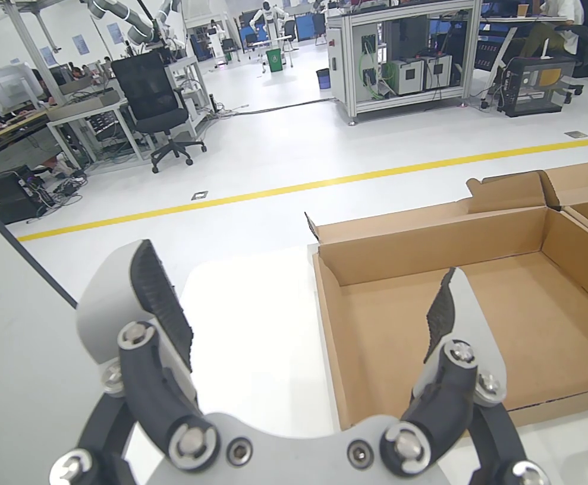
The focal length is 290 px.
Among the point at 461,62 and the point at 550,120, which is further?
the point at 461,62

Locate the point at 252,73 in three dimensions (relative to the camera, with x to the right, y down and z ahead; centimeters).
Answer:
(-83.6, -342.6, 583.8)

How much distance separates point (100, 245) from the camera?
6.524 ft

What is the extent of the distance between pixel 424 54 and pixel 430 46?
22.57 inches

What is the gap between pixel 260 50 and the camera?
646.1 centimetres

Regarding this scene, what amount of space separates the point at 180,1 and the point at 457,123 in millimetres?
3682

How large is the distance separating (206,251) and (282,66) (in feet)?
18.818

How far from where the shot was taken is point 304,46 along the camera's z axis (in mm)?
6139

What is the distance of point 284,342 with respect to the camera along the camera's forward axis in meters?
0.351

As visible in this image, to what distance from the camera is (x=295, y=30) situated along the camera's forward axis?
5844 mm

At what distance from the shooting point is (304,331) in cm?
35.8

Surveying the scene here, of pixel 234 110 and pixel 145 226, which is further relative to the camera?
pixel 234 110

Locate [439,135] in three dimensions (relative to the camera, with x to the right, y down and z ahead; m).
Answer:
(1.211, -0.893, 2.356)

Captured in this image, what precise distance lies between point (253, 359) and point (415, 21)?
3.573 metres

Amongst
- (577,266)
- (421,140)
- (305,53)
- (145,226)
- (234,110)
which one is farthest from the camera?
(305,53)

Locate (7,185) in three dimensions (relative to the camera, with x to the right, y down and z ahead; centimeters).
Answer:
(-254.0, -51.3, 241.1)

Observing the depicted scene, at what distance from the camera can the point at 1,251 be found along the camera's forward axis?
41.1 centimetres

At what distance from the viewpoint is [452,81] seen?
108.88 inches

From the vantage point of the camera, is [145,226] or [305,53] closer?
[145,226]

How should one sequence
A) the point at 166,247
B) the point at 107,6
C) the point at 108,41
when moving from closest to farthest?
1. the point at 166,247
2. the point at 107,6
3. the point at 108,41

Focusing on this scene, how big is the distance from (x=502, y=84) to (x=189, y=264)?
2.972 metres

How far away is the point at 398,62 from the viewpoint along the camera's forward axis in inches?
105.62

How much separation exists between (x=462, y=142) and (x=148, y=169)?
2.927m
